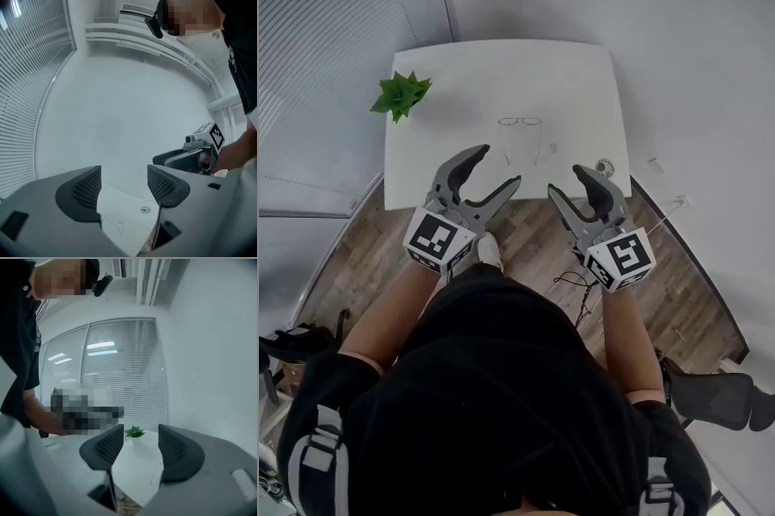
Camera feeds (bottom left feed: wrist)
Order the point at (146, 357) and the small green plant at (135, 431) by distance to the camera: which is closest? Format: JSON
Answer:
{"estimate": "small green plant at (135, 431)"}
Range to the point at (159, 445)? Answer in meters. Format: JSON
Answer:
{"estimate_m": 0.083}
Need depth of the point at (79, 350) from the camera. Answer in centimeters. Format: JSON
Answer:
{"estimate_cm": 102.1}
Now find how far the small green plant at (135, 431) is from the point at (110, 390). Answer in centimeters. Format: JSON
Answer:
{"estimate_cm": 56.9}
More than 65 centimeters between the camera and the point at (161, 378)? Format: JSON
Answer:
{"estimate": true}
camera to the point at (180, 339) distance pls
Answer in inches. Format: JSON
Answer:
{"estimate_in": 30.7}
